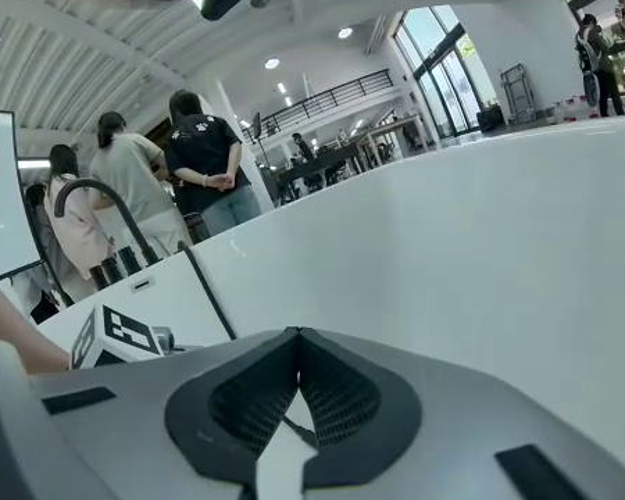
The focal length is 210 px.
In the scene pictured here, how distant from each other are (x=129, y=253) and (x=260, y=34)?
3221 mm

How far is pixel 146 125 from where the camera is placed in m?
2.377

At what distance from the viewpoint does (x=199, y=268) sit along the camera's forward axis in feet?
1.521

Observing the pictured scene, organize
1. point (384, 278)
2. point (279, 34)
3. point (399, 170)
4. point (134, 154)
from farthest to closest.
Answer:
point (279, 34) → point (134, 154) → point (384, 278) → point (399, 170)

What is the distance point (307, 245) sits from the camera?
1.455 feet

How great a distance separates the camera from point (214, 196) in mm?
1094

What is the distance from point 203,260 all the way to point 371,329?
1.396 ft

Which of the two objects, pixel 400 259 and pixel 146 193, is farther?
pixel 146 193

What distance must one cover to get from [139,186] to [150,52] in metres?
2.121

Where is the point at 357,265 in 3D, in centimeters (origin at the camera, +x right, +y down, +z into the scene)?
(9.6, 3.5, 44.4)

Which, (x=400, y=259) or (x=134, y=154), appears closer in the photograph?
(x=400, y=259)

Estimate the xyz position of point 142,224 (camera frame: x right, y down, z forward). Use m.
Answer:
(-0.979, -0.127, 0.983)

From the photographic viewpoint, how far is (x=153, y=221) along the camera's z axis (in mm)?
997

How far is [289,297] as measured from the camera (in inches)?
18.44

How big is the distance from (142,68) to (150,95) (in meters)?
0.790

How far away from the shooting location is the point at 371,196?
0.416 m

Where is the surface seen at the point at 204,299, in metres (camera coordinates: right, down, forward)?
(-0.263, 0.127, 0.477)

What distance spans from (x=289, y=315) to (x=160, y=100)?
3.664m

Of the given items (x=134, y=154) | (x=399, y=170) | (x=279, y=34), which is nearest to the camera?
(x=399, y=170)

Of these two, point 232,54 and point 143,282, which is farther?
point 232,54

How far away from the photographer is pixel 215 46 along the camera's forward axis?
5.932 ft

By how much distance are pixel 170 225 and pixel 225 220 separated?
0.329 metres

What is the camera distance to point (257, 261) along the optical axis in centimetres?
45.5
